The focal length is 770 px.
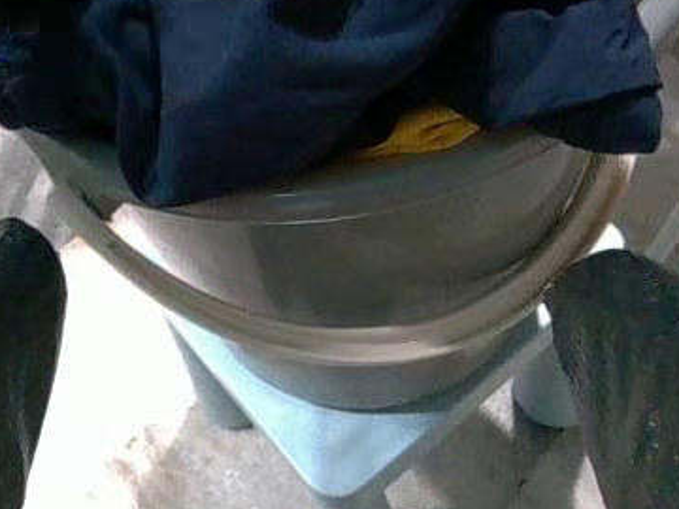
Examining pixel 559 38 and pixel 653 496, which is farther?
pixel 559 38

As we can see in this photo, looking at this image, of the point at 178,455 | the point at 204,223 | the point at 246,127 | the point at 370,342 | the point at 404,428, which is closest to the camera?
the point at 246,127

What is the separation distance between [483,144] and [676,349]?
0.173 meters

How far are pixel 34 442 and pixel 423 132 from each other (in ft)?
0.579

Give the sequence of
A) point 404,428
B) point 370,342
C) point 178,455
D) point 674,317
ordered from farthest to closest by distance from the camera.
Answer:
point 178,455 → point 404,428 → point 370,342 → point 674,317

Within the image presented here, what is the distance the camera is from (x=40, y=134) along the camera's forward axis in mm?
272

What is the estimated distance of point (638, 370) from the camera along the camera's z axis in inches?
3.42

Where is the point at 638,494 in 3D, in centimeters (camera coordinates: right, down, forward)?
(3.3, 2.7, 8.7)

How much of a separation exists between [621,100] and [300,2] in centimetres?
9.6

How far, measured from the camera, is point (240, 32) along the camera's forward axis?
0.670ft

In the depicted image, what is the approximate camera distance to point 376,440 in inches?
21.12

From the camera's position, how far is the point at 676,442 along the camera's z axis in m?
0.080

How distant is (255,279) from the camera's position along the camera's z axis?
0.320 metres

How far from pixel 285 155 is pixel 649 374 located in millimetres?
155

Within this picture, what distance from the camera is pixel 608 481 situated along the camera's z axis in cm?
9.5

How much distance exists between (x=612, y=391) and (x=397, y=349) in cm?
25.3

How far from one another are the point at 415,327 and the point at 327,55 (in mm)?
170

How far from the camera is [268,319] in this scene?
1.106 ft

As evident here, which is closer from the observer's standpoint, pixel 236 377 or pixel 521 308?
pixel 521 308

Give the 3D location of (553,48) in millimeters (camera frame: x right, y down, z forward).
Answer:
(59, -58, 222)

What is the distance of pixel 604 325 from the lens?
9.5cm

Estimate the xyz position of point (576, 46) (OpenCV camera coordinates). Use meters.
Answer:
(0.066, -0.058, 0.223)

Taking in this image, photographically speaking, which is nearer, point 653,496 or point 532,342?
point 653,496
